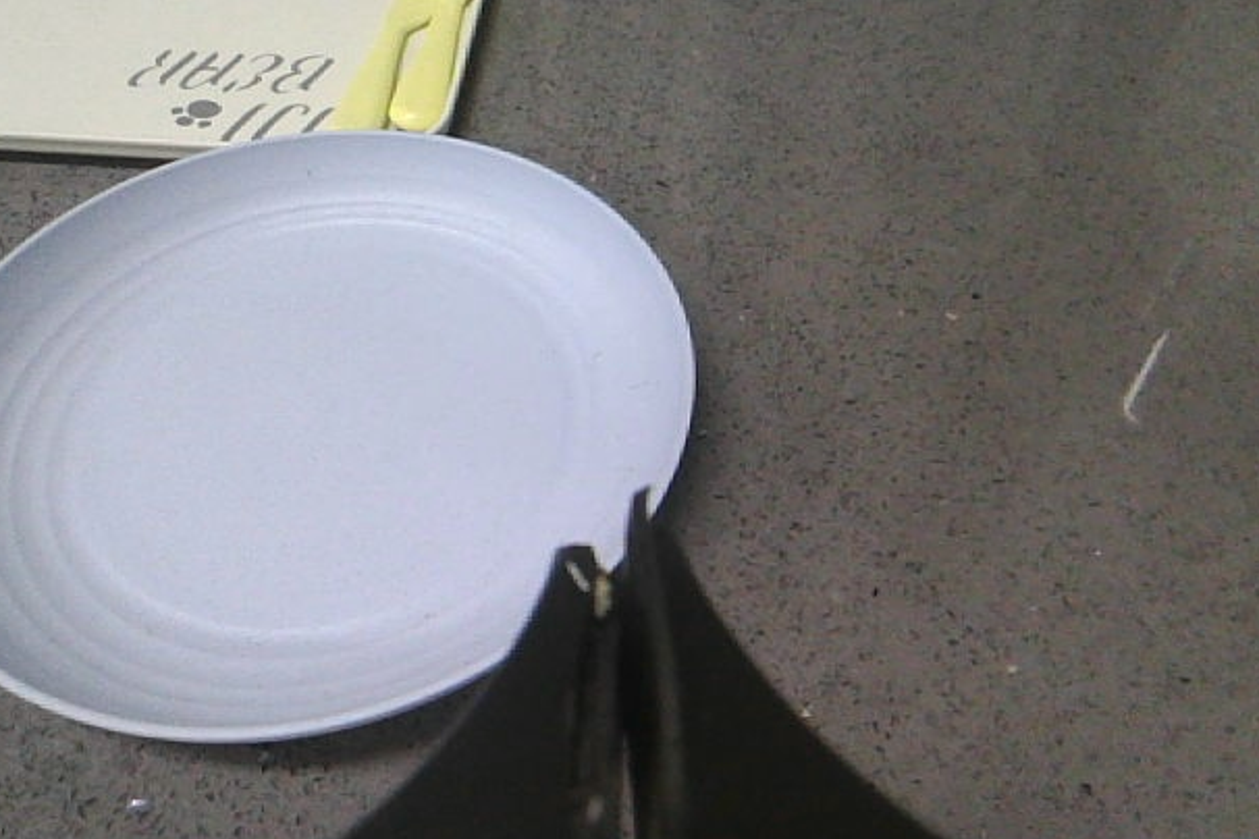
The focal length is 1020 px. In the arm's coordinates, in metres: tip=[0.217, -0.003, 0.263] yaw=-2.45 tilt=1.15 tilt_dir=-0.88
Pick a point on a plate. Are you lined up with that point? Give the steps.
Plate: pixel (289, 406)
Going straight down, the gripper lands: below the image
Error right in the image ≈ -0.104 m
Error up in the image ≈ 0.159 m
Image right, in the arm's axes = (cos(yaw), sin(yaw)) = (cos(-2.45), sin(-2.45)) = (-0.770, -0.638)
Image up, in the arm's axes = (-sin(yaw), cos(yaw)) = (0.638, -0.770)
Move = error right * image right + error up * image up = -0.104 * (-0.770, -0.638) + 0.159 * (0.638, -0.770) = (0.182, -0.056) m
Goal = tip + move = (0.217, -0.003) + (0.182, -0.056) = (0.399, -0.059) m
Length of the move = sqrt(0.182^2 + (-0.056)^2) = 0.190 m
Lined up (within 0.02 m)? 0.190 >= 0.02, so no
